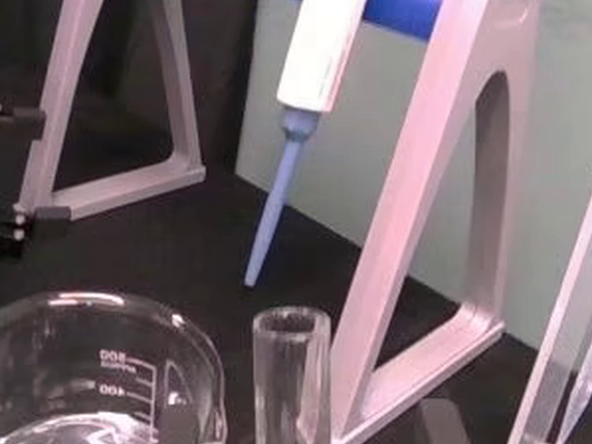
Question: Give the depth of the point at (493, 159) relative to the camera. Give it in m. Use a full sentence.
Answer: Along the camera's viewing axis, the point at (493, 159) is 0.427 m out.

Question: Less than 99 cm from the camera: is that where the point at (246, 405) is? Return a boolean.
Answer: True

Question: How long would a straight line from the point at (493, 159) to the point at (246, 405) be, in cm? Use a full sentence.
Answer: From the point at (493, 159) to the point at (246, 405) it is 19.1 cm.

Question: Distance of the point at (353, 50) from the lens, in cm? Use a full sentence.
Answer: The point at (353, 50) has a depth from the camera of 95.4 cm.

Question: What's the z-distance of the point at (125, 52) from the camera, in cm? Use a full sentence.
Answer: The point at (125, 52) sits 97.9 cm from the camera.

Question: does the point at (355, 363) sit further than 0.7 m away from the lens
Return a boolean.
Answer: False

